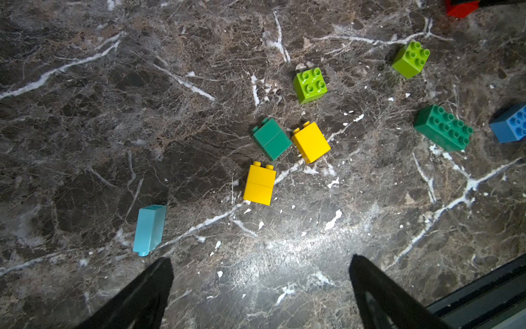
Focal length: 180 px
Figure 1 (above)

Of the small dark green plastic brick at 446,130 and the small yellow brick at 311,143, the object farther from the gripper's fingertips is the small dark green plastic brick.
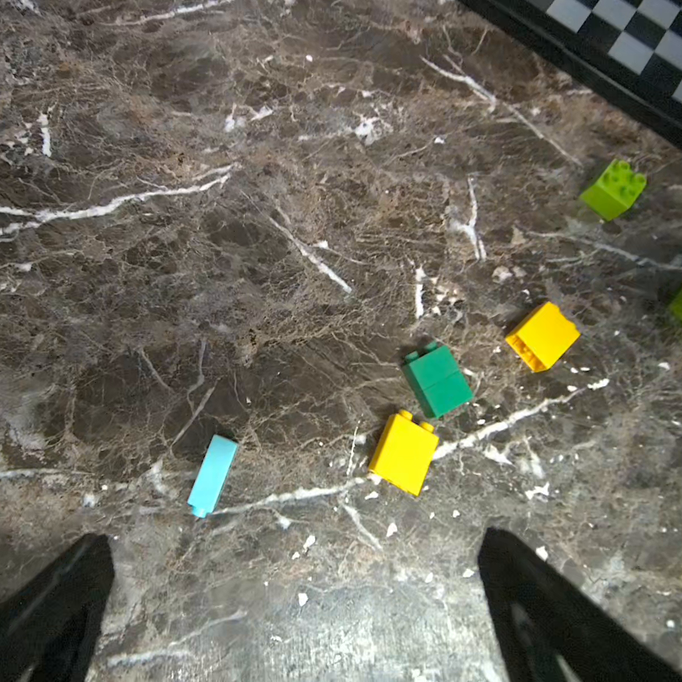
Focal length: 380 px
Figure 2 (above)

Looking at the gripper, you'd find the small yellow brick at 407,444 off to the right in this shot.
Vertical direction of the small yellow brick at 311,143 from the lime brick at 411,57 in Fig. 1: down
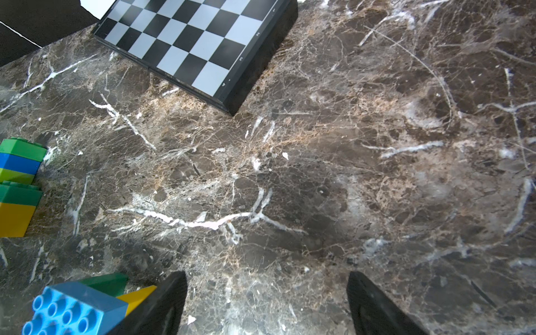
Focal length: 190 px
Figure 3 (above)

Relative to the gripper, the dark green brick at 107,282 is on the left.
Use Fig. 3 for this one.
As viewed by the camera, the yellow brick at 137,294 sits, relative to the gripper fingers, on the left.
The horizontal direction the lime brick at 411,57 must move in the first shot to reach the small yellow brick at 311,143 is left.
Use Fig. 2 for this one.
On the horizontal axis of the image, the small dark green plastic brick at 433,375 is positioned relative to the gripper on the right.
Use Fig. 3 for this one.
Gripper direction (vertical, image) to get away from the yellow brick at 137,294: up.
